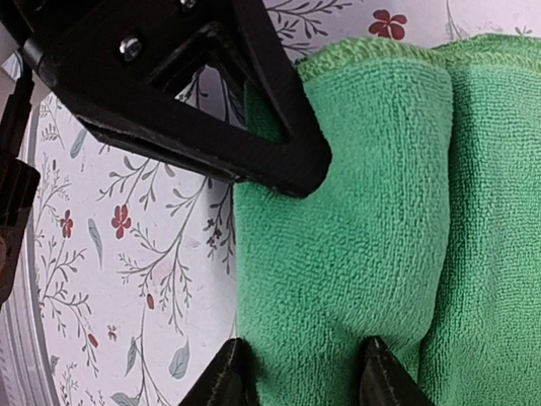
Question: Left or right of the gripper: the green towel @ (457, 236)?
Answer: right

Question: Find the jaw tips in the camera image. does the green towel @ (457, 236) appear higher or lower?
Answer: Higher.

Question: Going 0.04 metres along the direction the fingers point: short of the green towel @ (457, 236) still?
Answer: Nope.

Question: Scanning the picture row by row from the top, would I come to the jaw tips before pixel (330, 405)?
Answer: Yep.

